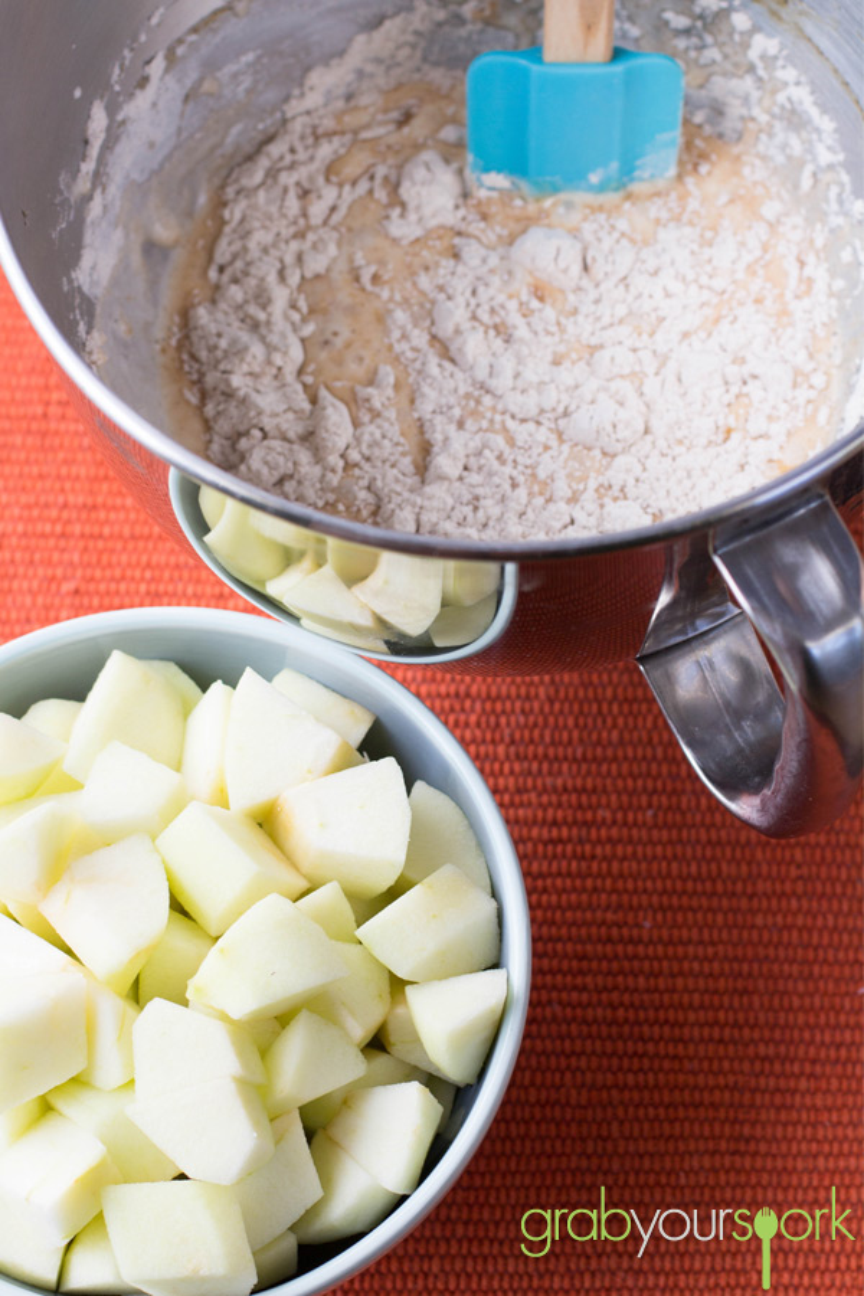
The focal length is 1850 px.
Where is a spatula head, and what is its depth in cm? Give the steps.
Pixel: (575, 120)
Edge pixels: (468, 120), (678, 120)
Size in pixels = 678 - 468 = 210 px
Actual size ≈ 6.0 cm
Distance from the camera = focal length × actual size / size in pixels = 1850 × 6.0 / 210 = 52.9 cm
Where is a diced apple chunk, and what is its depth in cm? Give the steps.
Pixel: (267, 962)
Edge pixels: (189, 995), (327, 938)
Size in pixels = √((327 - 189)² + (995 - 938)²) = 149 px
Actual size ≈ 3.3 cm
Distance from the camera = focal length × actual size / size in pixels = 1850 × 3.3 / 149 = 41.0 cm
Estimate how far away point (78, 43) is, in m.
0.488
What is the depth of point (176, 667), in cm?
46.9
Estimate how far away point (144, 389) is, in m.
0.511
